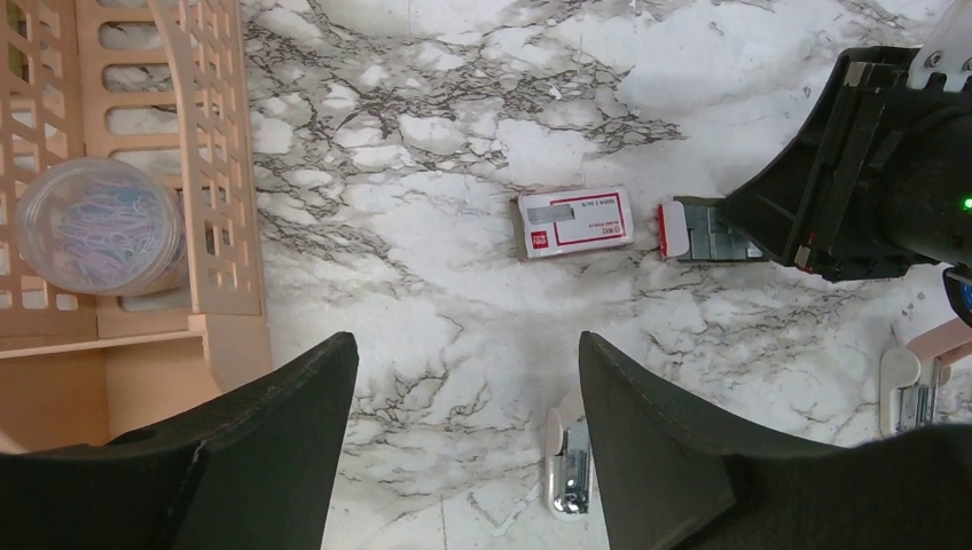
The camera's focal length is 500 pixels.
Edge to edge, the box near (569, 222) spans 0.037 m.
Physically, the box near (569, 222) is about 0.071 m in length.
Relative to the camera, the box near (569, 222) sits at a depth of 0.291 m.
